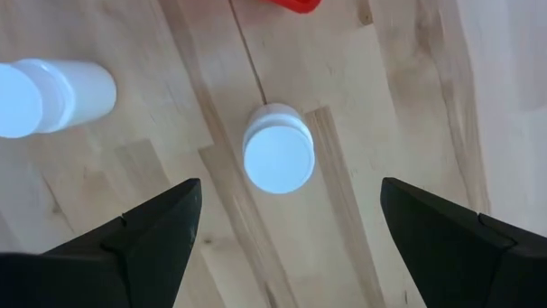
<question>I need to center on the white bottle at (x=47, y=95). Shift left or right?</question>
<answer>left</answer>
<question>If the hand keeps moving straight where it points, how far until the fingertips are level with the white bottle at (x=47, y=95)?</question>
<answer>4.5 cm</answer>
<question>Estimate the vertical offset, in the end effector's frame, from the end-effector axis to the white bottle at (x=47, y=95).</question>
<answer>2.8 cm up</answer>
